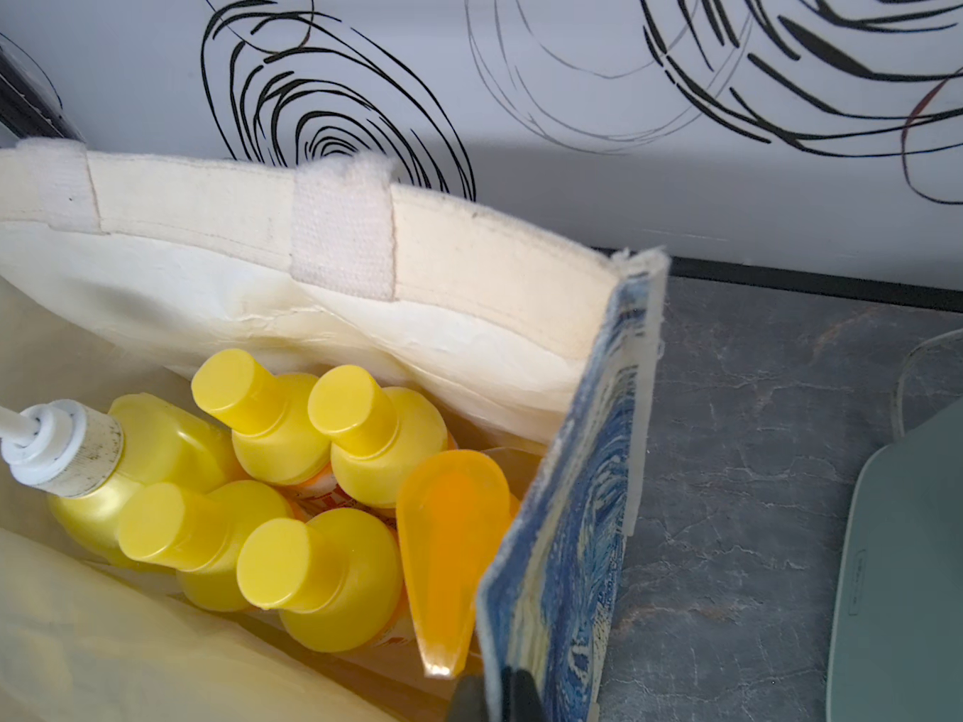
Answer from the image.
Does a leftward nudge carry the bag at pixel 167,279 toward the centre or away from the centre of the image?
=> away from the centre
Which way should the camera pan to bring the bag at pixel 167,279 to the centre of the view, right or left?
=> left
